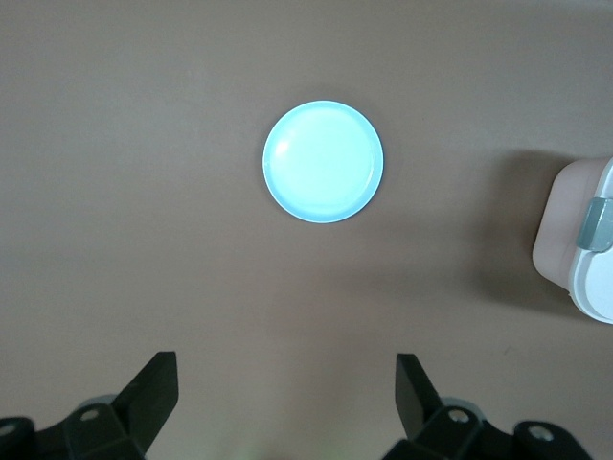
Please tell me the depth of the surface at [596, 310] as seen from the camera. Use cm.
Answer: The surface at [596, 310] sits about 46.7cm away.
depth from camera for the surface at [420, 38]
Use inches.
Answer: 22.1in from the camera.
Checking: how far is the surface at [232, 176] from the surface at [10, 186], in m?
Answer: roughly 0.365m
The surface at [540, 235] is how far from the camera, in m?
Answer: Depth: 0.580m.
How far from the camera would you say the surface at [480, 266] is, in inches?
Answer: It's roughly 24.3in from the lens.
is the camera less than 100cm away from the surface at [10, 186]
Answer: yes
